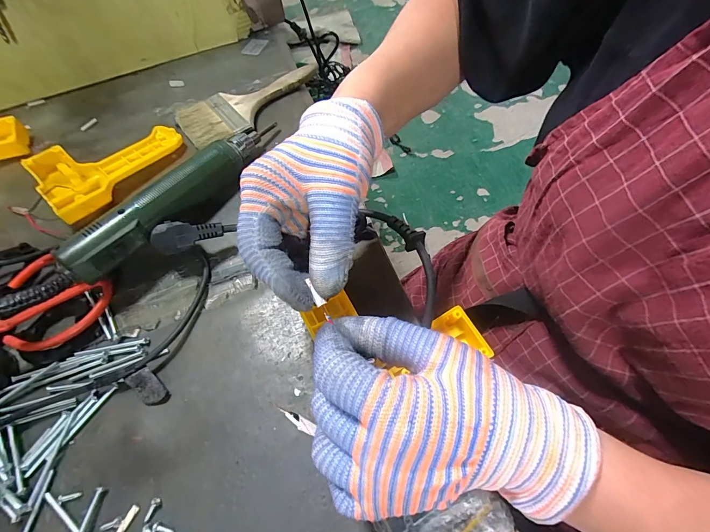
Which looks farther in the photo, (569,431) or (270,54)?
(270,54)

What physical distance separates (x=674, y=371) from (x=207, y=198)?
0.389 meters

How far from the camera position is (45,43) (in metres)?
0.445

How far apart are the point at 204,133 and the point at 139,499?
14.12 inches

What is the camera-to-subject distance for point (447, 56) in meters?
0.277

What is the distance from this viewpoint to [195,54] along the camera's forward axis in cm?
51.5

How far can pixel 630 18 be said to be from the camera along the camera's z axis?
16.9cm

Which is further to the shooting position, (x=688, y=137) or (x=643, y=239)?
(x=643, y=239)

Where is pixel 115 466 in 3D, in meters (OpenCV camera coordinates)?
(-0.172, 0.144, 0.240)

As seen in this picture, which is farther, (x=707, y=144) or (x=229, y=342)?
(x=229, y=342)

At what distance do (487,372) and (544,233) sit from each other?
11.8 cm

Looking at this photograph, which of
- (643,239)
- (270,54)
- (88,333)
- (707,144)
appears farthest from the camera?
(270,54)

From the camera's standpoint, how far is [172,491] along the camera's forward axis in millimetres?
229

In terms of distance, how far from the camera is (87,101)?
0.479m

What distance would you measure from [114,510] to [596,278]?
1.130ft

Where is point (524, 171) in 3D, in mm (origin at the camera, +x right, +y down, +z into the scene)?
(675, -379, 1332)

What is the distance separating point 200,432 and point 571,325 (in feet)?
0.885

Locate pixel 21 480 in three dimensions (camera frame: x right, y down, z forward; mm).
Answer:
(-236, 152, 236)

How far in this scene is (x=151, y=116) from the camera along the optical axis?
44.9 cm

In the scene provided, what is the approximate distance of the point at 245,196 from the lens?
0.596ft

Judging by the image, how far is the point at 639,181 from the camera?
16.1 cm

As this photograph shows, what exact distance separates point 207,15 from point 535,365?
608mm

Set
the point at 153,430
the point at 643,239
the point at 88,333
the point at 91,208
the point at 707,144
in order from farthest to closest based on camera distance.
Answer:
the point at 91,208, the point at 88,333, the point at 153,430, the point at 643,239, the point at 707,144
